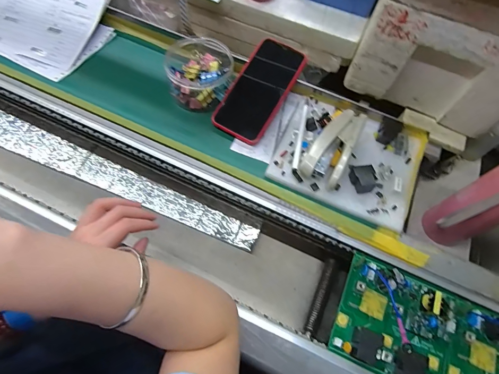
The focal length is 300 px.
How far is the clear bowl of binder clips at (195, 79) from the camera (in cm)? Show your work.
Edge pixels: (199, 36), (199, 112)
True span ≈ 11.3 cm
Span in the image = 112 − 36 = 76 px
Distance = focal length × true span ÷ span in the image = 300 × 11.3 ÷ 76 = 44.6 cm
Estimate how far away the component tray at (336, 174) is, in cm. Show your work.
Edge pixels: (281, 136), (414, 186)
True span ≈ 19.4 cm
Span in the image = √((414 − 281)² + (186 − 136)²) = 142 px
Distance = focal length × true span ÷ span in the image = 300 × 19.4 ÷ 142 = 41.0 cm
